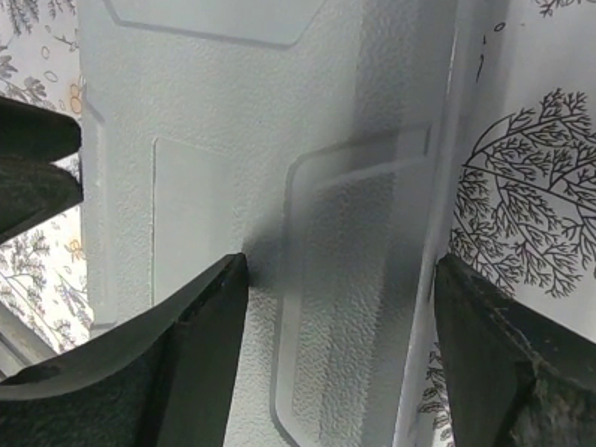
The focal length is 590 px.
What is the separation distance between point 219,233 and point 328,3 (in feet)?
0.216

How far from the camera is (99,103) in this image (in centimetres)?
17.7

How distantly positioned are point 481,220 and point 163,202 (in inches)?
3.48

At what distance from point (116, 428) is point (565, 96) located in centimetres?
12.3

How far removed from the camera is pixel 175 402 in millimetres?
89

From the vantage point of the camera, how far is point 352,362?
0.458ft

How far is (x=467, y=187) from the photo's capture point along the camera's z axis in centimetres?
15.9

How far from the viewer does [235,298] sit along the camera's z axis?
0.134m

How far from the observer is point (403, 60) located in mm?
116

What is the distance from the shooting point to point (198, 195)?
0.157 m

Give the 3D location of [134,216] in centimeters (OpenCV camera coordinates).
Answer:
(-4.8, -0.2, 17.8)

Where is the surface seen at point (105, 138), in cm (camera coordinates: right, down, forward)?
(-5.7, -2.6, 17.9)

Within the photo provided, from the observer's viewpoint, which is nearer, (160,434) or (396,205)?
(160,434)

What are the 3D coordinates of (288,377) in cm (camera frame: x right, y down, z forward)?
(-0.2, 3.9, 15.1)

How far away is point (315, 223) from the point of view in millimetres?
134

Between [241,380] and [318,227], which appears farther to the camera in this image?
[241,380]

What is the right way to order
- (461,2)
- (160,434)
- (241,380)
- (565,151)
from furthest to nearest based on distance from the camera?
(241,380) → (565,151) → (461,2) → (160,434)

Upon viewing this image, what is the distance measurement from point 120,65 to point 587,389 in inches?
5.77

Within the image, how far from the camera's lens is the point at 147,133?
16.5 cm

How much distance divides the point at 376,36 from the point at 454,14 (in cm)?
1.8

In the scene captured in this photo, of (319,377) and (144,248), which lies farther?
(144,248)

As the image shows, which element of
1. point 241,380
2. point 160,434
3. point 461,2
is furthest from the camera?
point 241,380

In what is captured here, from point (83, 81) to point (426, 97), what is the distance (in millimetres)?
110
